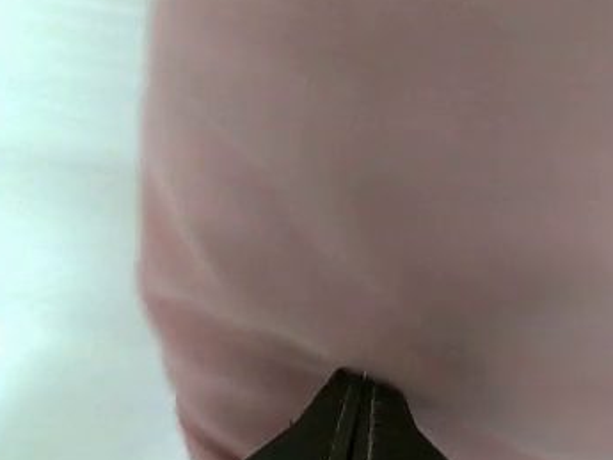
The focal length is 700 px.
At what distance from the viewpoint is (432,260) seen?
0.477ft

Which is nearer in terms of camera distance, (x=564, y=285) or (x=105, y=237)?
(x=564, y=285)

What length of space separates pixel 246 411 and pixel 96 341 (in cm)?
6.0

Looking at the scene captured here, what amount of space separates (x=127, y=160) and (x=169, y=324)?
0.04m

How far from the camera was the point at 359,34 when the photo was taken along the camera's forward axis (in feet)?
0.44

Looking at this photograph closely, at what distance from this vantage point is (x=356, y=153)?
14.2 cm

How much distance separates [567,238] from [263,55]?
7.0 centimetres

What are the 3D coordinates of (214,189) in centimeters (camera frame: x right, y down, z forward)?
(-1.9, -0.8, 15.0)

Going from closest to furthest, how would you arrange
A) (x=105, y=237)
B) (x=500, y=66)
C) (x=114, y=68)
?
(x=500, y=66) < (x=114, y=68) < (x=105, y=237)

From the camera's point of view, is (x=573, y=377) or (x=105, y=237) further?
(x=105, y=237)

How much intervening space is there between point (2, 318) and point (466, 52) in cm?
14.7

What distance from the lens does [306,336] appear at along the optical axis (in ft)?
0.50

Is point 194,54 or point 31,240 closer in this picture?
point 194,54

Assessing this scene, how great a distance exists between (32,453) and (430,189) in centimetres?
17.7

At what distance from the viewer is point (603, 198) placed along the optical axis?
0.444ft

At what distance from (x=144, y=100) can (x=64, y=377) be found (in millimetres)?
103

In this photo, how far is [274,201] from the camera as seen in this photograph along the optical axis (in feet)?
0.49

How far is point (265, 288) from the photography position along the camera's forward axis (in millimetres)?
153

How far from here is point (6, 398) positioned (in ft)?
0.74

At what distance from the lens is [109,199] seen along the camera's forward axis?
17.3cm

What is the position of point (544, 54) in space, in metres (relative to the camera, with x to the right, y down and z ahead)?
(0.045, -0.033, 0.130)

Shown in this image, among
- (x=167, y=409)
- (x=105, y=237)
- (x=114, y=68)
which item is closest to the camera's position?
(x=114, y=68)

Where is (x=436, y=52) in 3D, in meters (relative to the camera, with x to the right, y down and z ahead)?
(0.025, -0.033, 0.133)
